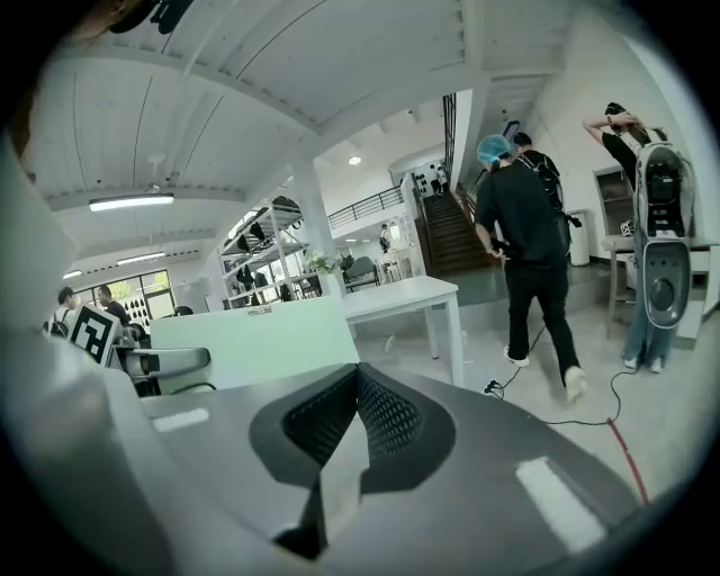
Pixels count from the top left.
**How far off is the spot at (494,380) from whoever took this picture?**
88.4 cm

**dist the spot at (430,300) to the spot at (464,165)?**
415.4 cm

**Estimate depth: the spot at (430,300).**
82.1 cm

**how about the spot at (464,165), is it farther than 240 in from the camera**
no

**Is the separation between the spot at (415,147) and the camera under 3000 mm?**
no

